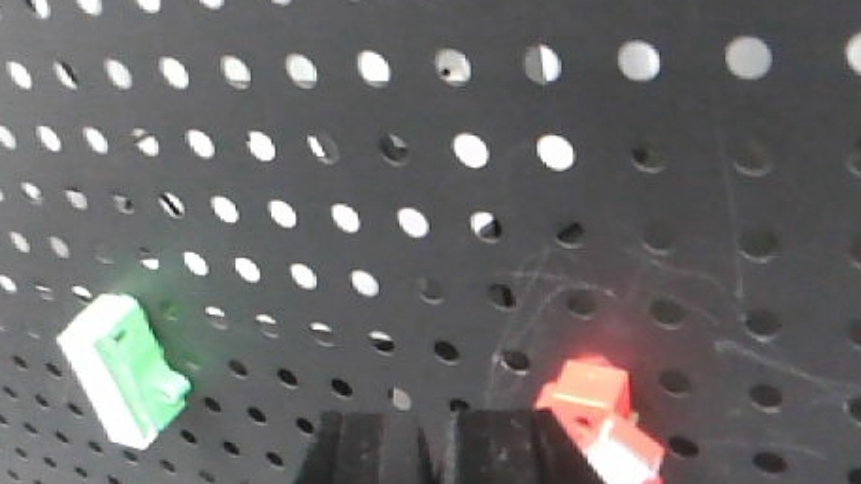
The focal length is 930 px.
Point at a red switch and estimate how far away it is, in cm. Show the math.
Location: (588, 398)
Endpoints: (563, 369), (662, 480)
Apparent span = sqrt((662 - 563)**2 + (480 - 369)**2) = 149 px
Physical span ~ 3.0 cm
Depth = focal length * physical span / apparent span = 930 * 3.0 / 149 = 18.7 cm
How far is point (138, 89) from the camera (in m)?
0.20
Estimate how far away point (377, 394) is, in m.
0.22
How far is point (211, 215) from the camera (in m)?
0.21
